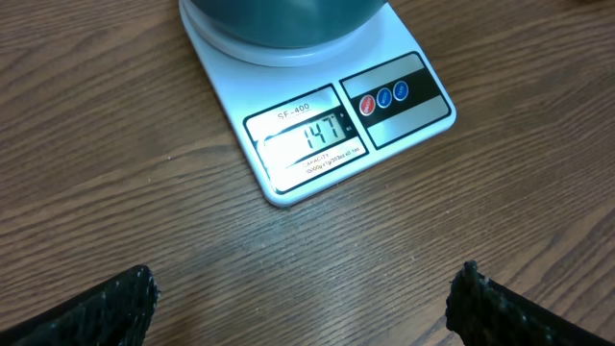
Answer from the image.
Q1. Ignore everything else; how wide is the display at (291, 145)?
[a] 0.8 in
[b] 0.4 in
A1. [a]

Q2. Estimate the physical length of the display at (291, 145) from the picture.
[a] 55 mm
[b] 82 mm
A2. [a]

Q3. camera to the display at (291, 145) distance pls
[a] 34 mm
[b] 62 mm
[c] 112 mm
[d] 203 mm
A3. [d]

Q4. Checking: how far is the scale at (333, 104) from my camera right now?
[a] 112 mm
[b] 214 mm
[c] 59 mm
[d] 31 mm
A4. [b]

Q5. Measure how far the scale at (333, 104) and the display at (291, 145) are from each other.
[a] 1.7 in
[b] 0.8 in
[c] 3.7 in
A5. [a]

